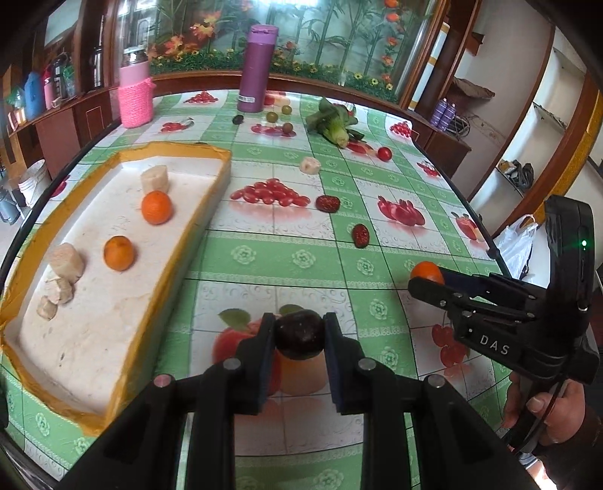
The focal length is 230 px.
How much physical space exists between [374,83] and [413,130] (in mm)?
390

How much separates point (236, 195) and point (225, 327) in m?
0.16

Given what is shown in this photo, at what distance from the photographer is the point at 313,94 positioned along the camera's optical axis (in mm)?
1028

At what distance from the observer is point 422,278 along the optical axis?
0.17m

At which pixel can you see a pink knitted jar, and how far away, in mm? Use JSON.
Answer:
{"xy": [135, 94], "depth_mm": 281}

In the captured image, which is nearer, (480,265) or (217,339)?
(217,339)

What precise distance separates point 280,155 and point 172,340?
0.986 feet

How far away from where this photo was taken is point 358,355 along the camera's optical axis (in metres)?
0.08

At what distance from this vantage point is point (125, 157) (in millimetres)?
238

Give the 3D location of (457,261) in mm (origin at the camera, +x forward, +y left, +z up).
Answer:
(289, -240, -2)

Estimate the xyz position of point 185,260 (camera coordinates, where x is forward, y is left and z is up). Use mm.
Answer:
(167, 88, 0)

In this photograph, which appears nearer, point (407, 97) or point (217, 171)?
point (217, 171)

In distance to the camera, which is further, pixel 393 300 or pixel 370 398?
pixel 393 300

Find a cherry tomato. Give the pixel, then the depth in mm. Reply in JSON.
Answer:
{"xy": [384, 153], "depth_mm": 413}

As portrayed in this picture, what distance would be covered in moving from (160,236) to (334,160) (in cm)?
30.2

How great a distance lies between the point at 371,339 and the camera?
18.8cm

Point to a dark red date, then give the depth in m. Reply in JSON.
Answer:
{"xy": [360, 235], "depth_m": 0.249}

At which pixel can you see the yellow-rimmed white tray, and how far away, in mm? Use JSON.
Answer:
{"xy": [166, 279], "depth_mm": 130}

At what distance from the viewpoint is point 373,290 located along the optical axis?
222mm

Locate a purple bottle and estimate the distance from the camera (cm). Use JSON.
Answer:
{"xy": [258, 68], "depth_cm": 36.4}

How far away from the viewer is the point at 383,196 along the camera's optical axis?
0.33 meters

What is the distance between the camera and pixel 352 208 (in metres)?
0.30
